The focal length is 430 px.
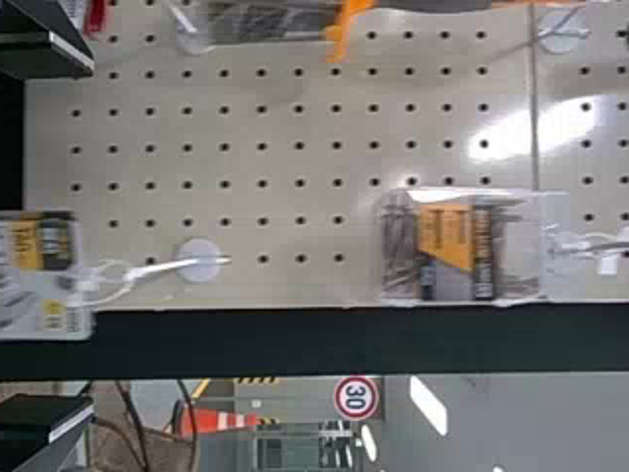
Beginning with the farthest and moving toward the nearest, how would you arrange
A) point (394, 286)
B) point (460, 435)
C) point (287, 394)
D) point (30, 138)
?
point (287, 394) > point (460, 435) > point (30, 138) > point (394, 286)

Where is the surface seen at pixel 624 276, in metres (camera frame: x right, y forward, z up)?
(0.242, 0.340, -0.032)

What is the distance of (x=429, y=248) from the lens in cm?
23.9

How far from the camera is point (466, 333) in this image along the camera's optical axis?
361 millimetres

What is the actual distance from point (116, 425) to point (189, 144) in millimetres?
1746

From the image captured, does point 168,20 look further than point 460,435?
No

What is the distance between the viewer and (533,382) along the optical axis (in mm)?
3015

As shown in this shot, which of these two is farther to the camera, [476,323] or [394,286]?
[476,323]

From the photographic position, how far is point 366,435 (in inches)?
153.16

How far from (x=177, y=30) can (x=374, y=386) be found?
14.128ft

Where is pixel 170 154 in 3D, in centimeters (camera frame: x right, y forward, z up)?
(-11.4, 33.1, 6.4)

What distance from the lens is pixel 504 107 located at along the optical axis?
1.115ft

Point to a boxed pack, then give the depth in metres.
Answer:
(457, 244), 0.239 metres

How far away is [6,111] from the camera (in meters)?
0.336

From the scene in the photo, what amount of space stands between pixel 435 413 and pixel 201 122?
3.582 m

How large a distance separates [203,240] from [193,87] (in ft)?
0.399

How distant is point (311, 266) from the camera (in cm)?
33.3

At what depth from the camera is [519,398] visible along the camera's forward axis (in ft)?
9.941
